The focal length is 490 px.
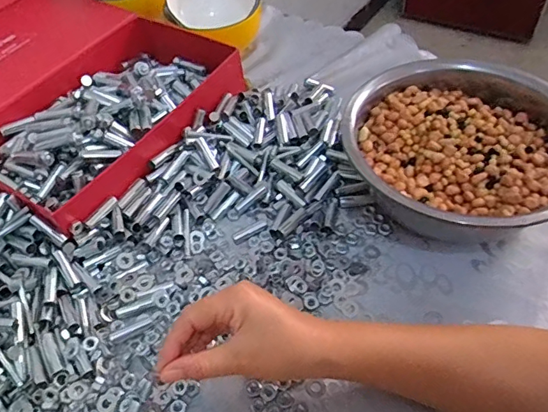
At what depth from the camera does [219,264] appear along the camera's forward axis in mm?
483

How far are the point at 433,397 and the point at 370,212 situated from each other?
209mm

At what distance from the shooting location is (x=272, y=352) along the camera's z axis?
1.094 feet

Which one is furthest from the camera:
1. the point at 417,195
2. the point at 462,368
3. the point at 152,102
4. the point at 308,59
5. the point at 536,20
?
the point at 536,20

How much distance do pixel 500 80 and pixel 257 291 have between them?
382 millimetres

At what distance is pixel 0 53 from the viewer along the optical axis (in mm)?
621

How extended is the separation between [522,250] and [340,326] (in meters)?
0.23

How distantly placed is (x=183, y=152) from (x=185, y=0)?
0.991 feet

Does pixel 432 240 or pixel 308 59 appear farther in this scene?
pixel 308 59

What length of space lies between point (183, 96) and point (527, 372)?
1.472 feet

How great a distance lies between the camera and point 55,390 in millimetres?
402

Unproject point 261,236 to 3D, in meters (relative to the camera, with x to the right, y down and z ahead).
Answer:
(-0.013, 0.032, 0.502)

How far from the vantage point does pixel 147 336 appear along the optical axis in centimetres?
43.8

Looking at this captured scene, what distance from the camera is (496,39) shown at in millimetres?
2148

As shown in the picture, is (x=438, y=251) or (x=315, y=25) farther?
(x=315, y=25)

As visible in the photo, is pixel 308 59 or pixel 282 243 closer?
pixel 282 243

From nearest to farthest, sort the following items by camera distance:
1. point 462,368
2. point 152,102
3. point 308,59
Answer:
point 462,368 → point 152,102 → point 308,59

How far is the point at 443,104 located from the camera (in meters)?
0.53

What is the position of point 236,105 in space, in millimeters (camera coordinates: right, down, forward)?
(-45, -119, 581)

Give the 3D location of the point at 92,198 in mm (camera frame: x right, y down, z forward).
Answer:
(-182, -7, 486)

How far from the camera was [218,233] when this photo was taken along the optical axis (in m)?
0.51

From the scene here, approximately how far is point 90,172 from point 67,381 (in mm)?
201

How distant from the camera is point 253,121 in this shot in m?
0.57
